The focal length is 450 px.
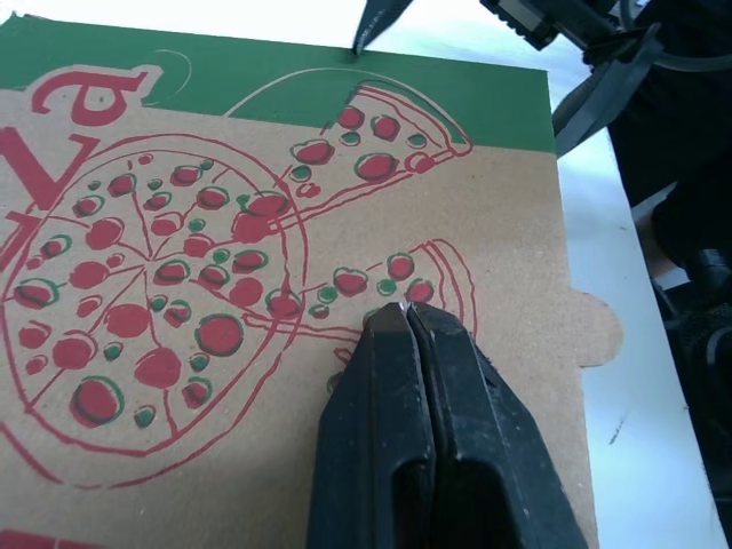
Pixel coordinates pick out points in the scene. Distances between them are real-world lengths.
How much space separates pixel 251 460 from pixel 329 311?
1.41 inches

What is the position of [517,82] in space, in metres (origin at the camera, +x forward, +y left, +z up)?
(0.154, -0.053, 0.066)

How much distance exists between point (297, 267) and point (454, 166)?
5.6 centimetres

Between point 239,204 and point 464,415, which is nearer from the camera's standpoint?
point 464,415

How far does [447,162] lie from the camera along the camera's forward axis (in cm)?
13.3

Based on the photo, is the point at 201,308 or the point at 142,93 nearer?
the point at 201,308

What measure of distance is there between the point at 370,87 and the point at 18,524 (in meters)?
0.15

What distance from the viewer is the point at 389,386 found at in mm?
67

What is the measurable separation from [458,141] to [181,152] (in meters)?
0.09

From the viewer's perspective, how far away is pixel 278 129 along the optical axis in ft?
0.46

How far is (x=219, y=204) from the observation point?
12.4cm

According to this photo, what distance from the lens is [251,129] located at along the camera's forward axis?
0.14 meters

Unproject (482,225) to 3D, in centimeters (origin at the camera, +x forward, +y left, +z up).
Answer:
(11.9, -3.1, 1.3)

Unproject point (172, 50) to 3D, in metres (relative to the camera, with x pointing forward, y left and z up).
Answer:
(0.163, 0.071, 0.082)

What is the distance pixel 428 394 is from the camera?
6.7 cm

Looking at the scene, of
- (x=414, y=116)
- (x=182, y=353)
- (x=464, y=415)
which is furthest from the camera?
(x=414, y=116)

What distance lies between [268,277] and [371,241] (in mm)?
28

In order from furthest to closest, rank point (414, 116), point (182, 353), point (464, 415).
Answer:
point (414, 116) > point (182, 353) > point (464, 415)

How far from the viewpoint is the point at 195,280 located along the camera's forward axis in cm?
11.2

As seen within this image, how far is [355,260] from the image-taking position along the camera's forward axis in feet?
0.37

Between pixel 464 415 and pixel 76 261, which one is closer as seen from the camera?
pixel 464 415

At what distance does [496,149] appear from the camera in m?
0.14

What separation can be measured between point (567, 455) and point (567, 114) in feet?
0.41
